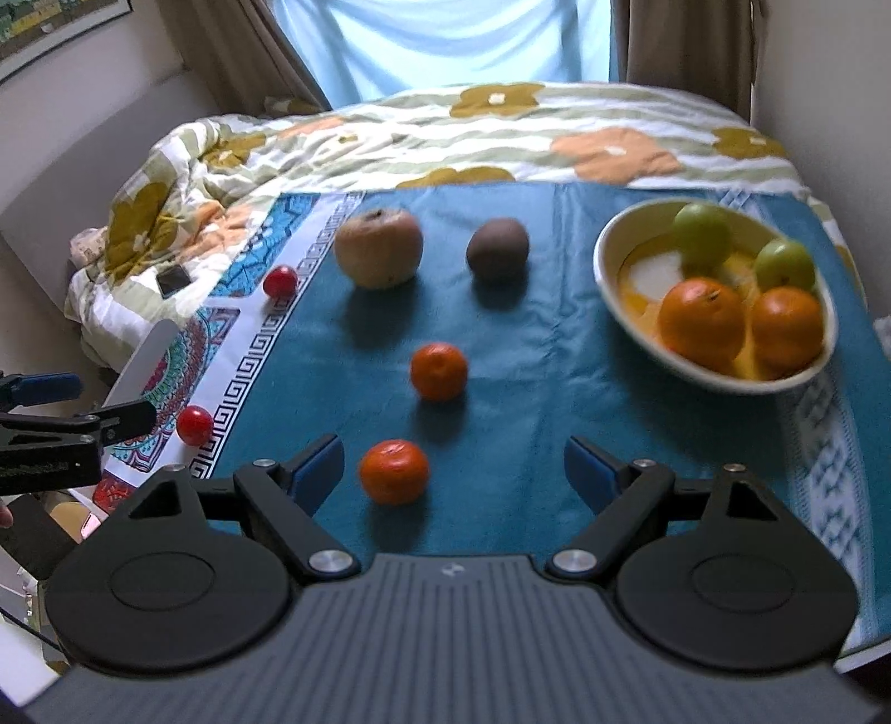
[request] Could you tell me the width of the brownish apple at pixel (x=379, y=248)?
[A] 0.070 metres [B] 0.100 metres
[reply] [A]
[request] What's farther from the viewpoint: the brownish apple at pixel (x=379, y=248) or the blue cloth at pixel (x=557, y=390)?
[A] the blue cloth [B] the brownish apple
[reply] [B]
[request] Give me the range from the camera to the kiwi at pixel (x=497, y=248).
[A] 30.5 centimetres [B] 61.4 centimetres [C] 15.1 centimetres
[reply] [A]
